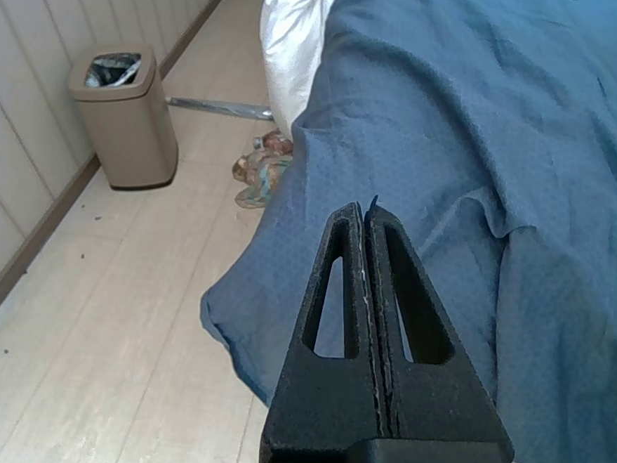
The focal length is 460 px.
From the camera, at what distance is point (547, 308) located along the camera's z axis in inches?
12.31

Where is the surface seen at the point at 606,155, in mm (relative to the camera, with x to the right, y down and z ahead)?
(248, -63, 375)

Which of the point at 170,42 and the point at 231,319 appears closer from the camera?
the point at 231,319

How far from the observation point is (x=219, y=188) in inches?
46.58

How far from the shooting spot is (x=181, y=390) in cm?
83.9

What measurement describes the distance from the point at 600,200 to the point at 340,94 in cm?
25.3

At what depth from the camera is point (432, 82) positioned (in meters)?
0.411

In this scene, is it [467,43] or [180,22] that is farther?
[180,22]

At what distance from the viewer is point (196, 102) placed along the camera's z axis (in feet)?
4.589

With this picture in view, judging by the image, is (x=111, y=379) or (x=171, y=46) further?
(x=171, y=46)

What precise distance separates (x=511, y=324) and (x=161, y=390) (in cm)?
69.7

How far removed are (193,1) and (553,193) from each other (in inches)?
63.48

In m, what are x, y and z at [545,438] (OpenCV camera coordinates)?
(0.165, 0.144, 0.313)

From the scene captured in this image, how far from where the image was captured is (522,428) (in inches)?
12.34

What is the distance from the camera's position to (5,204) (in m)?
0.956

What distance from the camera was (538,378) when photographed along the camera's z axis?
31.4 centimetres

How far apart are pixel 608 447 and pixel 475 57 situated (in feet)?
1.225
